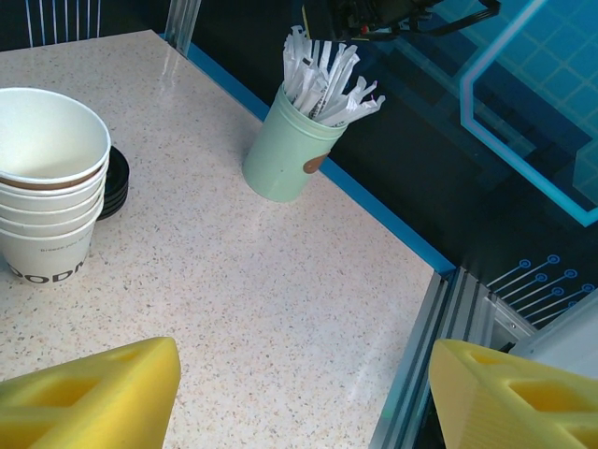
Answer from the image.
Relative to the jaws, the side-to-side position of the green cup located at (279, 154) is 3.6 cm left.
The approach depth from the fingertips to the green cup located at (279, 154) is about 43.0 cm.
